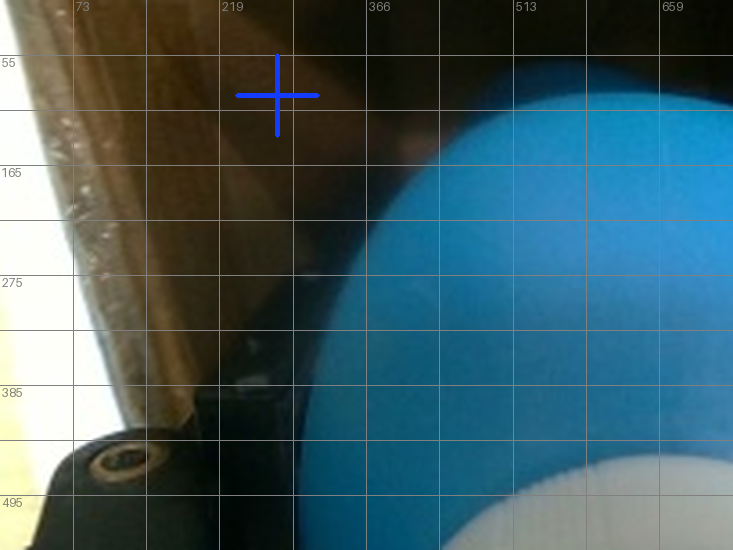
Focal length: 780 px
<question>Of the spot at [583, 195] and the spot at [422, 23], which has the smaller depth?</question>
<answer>spot at [583, 195]</answer>
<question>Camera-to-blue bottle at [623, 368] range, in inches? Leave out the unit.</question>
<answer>2.5</answer>
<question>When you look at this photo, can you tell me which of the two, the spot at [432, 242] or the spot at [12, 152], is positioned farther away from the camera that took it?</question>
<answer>spot at [12, 152]</answer>
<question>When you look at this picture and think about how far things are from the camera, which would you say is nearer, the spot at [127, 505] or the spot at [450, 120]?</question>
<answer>spot at [127, 505]</answer>
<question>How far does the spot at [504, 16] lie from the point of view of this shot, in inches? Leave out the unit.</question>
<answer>8.4</answer>
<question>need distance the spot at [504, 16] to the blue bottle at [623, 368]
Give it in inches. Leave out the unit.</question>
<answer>6.7</answer>
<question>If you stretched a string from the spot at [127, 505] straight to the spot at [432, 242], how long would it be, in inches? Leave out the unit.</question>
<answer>1.3</answer>
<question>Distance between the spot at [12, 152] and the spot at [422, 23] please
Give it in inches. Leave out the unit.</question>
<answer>5.6</answer>
